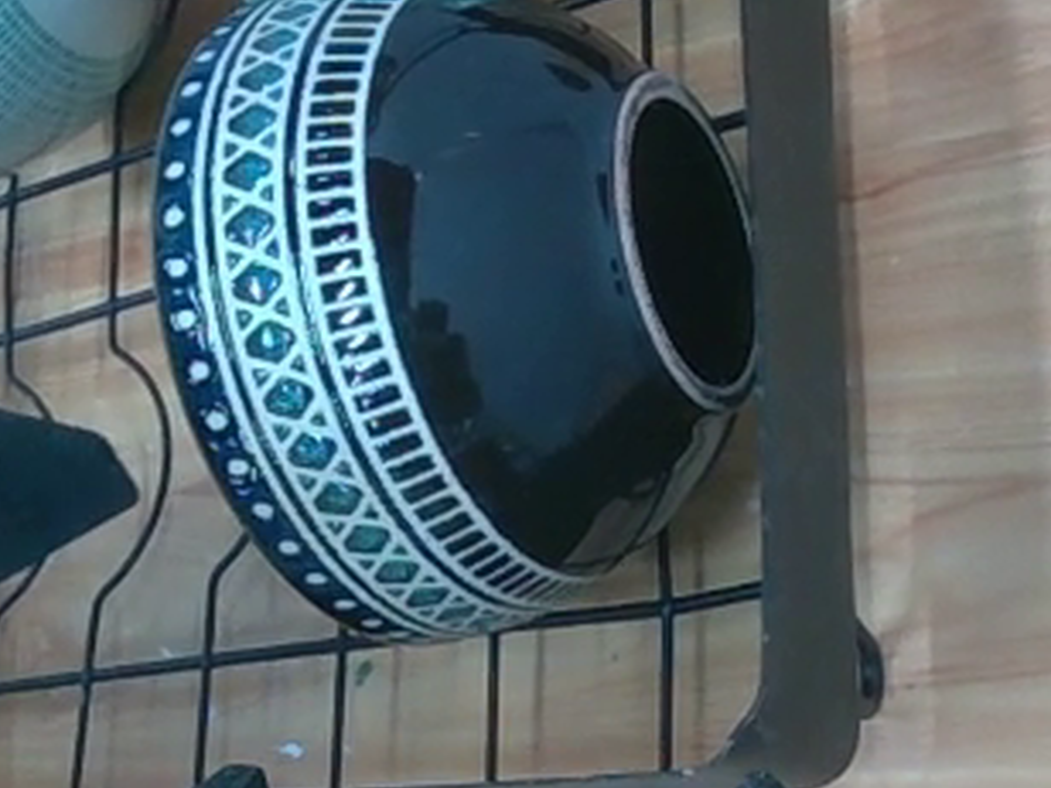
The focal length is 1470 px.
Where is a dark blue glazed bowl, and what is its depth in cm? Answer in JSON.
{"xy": [452, 199], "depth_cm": 20.0}
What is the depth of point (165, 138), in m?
0.211
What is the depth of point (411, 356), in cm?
20.1
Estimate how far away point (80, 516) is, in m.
0.232
